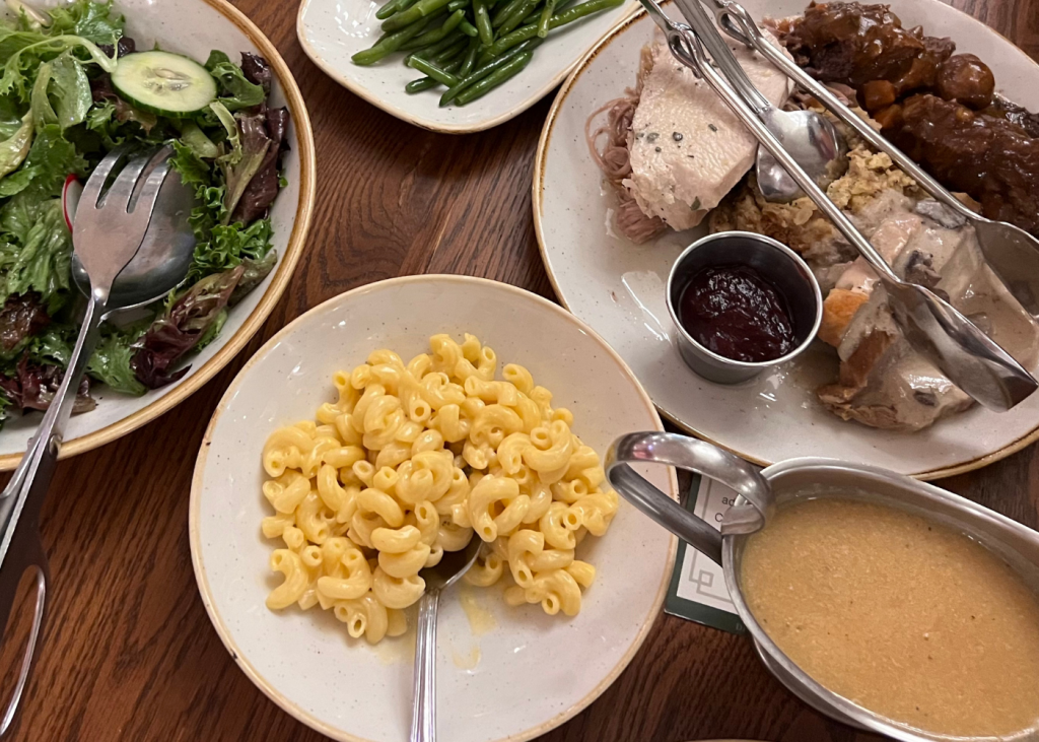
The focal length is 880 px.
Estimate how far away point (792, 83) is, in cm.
45.0
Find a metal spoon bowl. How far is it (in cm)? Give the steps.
Location: (153, 253)
Endpoints: (110, 314), (193, 192)
Apparent size = sqrt((193 - 110)^2 + (314 - 192)^2) = 148 px
Actual size ≈ 6.8 cm
Depth = focal length * actual size / apparent size = 880 * 6.8 / 148 = 40.4 cm
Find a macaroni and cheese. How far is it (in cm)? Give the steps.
Location: (431, 487)
Endpoints: (263, 522), (600, 466)
Apparent size = sqrt((600 - 263)^2 + (522 - 466)^2) = 342 px
Actual size ≈ 14.3 cm
Depth = focal length * actual size / apparent size = 880 * 14.3 / 342 = 36.8 cm
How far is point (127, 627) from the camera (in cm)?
37.7
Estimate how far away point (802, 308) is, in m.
0.41
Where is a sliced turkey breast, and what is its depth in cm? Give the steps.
Location: (690, 137)
Endpoints: (656, 216), (732, 42)
Apparent size = sqrt((732 - 656)^2 + (216 - 42)^2) = 190 px
Actual size ≈ 9.3 cm
Depth = focal length * actual size / apparent size = 880 * 9.3 / 190 = 43.1 cm
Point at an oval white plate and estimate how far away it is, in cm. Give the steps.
Location: (526, 637)
Endpoints: (335, 300), (513, 741)
Apparent size = sqrt((513 - 335)^2 + (741 - 300)^2) = 476 px
Actual size ≈ 19.5 cm
Depth = focal length * actual size / apparent size = 880 * 19.5 / 476 = 36.1 cm
